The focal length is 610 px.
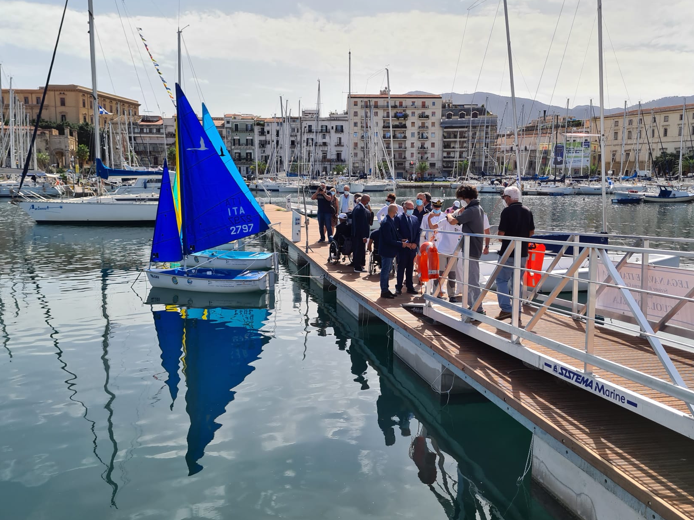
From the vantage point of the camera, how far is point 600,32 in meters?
21.5

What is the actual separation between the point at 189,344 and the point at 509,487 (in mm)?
8098

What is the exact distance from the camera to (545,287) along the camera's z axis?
50.5ft

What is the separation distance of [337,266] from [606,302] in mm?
10023

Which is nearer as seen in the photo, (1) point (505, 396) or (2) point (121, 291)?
(1) point (505, 396)

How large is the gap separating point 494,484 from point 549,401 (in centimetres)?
127

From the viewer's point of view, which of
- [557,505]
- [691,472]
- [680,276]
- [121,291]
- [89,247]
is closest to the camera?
[691,472]

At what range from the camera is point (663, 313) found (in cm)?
767

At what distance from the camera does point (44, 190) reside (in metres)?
57.8

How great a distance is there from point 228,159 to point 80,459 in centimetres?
1104

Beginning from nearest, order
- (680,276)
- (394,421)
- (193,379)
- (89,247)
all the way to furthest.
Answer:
1. (680,276)
2. (394,421)
3. (193,379)
4. (89,247)

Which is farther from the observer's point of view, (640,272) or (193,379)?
(193,379)

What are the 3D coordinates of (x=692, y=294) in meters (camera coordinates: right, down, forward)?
(3.94, 0.40, 6.97)

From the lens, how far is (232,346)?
13.0 meters

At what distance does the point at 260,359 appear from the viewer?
1211cm

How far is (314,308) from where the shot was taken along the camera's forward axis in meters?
16.7

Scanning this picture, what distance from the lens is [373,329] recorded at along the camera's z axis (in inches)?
559

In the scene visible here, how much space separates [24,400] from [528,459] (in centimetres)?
772

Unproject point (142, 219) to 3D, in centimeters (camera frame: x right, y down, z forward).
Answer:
(-1257, -251, 3752)

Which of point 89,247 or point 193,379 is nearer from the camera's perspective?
point 193,379

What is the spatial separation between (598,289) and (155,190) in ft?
146

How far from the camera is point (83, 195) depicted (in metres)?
48.6

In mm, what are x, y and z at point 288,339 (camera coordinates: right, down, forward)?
(-1293, 1773, 13519)
